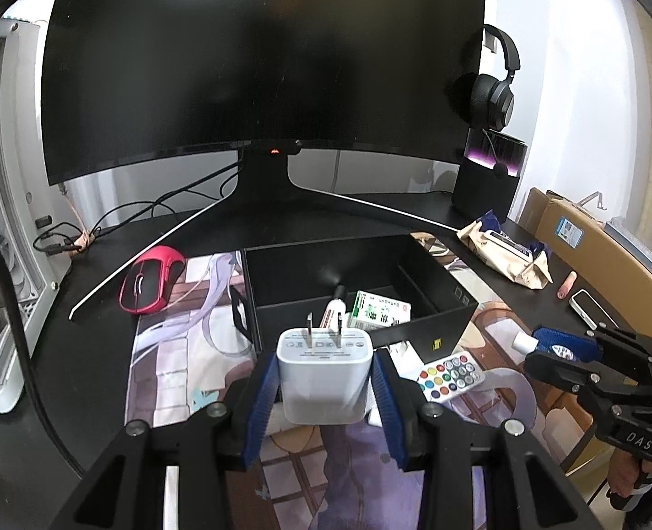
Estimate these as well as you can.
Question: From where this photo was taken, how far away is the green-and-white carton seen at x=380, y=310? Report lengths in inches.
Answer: ~10.3 inches.

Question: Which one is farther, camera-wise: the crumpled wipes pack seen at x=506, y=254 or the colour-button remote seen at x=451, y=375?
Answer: The crumpled wipes pack.

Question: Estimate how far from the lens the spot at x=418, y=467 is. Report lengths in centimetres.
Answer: ~6.1 centimetres.

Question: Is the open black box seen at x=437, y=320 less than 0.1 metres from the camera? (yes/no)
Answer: No.

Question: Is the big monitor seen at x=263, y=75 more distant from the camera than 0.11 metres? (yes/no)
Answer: Yes.

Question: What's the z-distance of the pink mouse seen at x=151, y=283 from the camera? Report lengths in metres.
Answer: ~0.258 metres.

